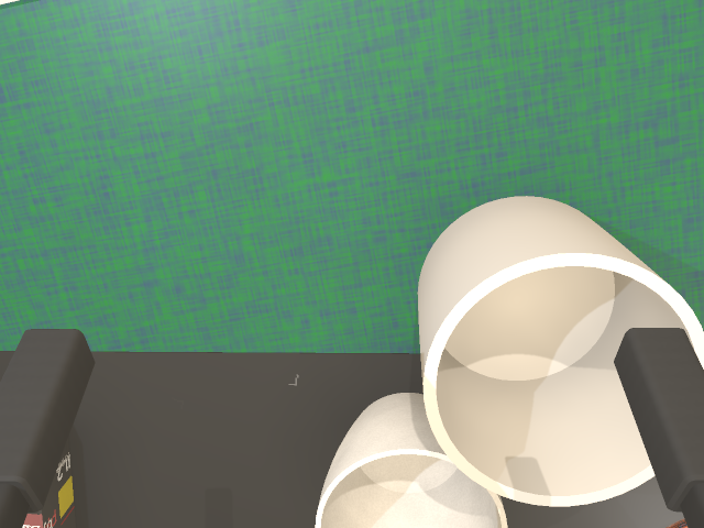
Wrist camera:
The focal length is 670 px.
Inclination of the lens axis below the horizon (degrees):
72
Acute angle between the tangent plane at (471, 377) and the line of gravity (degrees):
1
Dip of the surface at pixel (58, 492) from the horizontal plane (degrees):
90
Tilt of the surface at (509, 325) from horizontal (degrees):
0
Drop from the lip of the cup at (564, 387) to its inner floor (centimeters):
7.6
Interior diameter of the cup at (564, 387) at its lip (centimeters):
7.5
